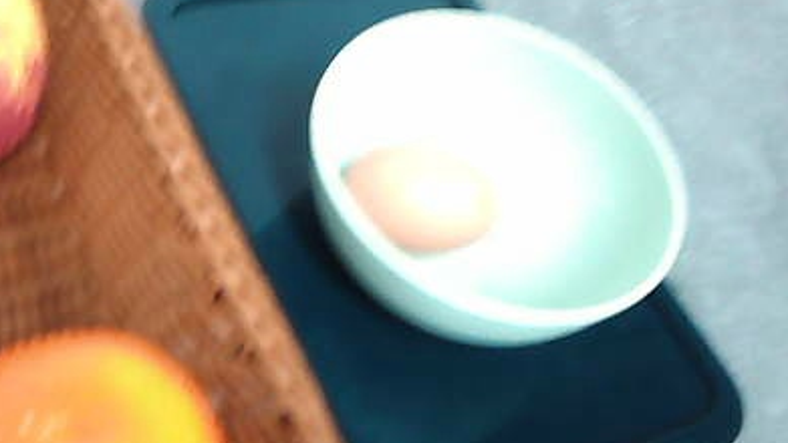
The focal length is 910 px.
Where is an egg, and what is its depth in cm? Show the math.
Pixel: (430, 200)
Endpoints: (380, 149), (471, 240)
Size in the image = √((471 - 380)² + (240 - 149)²) = 129 px
Real size ≈ 4.9 cm
Depth = focal length · real size / size in the image = 910 · 4.9 / 129 = 34.6 cm
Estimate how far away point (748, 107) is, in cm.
47.0
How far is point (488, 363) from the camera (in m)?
0.35
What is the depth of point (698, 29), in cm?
49.2
